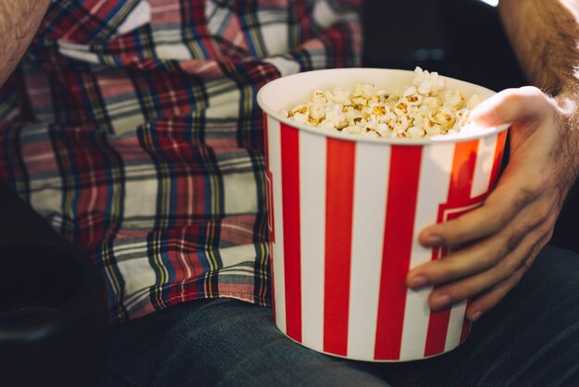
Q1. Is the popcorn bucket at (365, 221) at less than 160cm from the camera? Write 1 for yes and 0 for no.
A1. 1

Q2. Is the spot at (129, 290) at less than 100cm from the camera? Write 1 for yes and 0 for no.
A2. 1

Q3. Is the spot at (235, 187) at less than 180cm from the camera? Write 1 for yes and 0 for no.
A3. 1

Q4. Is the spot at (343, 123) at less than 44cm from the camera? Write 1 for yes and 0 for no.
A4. 0

